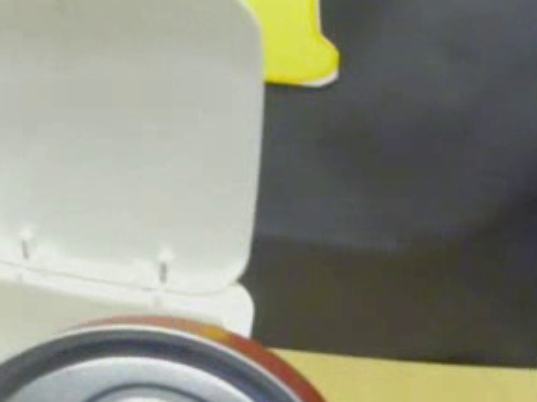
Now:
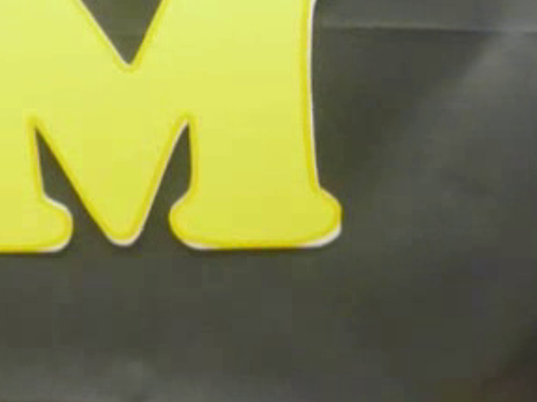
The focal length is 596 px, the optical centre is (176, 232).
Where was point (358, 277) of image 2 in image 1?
[350, 119]
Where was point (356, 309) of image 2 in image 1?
[341, 150]
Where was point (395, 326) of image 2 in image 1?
[376, 172]
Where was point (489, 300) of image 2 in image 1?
[466, 162]
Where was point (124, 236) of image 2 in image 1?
hidden
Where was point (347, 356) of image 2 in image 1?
[330, 194]
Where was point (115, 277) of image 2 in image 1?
hidden
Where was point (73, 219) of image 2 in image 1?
hidden
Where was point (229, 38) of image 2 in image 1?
out of view
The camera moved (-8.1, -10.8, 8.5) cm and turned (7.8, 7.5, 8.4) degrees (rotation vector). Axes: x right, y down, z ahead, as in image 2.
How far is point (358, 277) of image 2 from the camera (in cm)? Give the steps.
Same point in image 1: (350, 119)
Lens distortion: too large to triangulate
Estimated depth: about 49.8 cm
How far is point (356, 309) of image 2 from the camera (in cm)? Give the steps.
Same point in image 1: (341, 150)
Lens distortion: too large to triangulate
Estimated depth: about 50.8 cm
